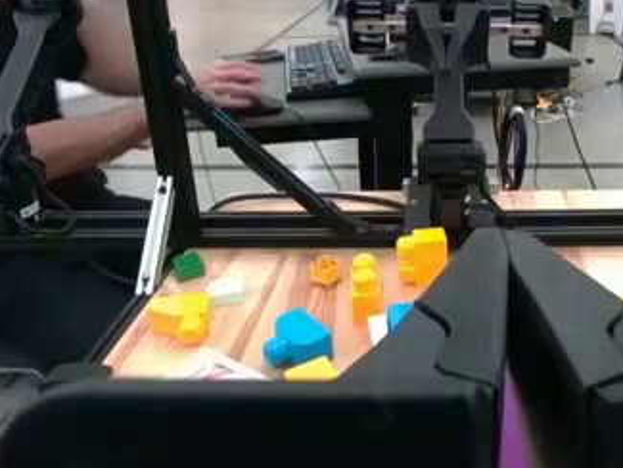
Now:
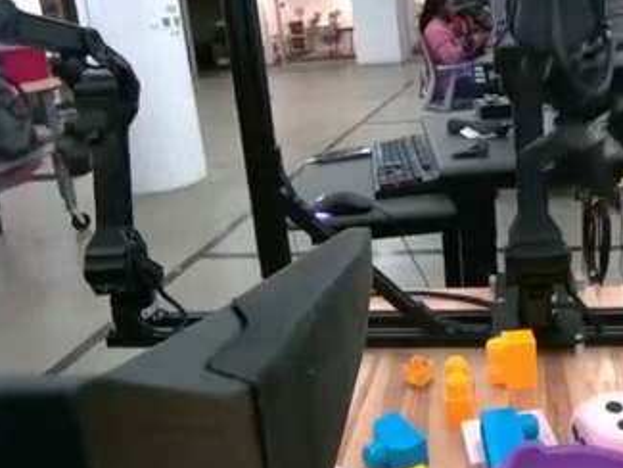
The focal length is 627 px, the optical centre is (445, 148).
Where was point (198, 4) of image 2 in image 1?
out of view
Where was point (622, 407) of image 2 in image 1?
hidden
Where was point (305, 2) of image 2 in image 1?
out of view
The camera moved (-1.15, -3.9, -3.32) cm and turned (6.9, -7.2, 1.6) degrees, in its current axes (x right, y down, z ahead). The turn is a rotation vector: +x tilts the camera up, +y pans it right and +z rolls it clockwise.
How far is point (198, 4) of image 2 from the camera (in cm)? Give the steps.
Match in image 1: out of view, so can't triangulate
Estimated depth ≈ 557.7 cm
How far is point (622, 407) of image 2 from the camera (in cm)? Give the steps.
Match in image 1: hidden, so can't triangulate
Estimated depth ≈ 59.9 cm
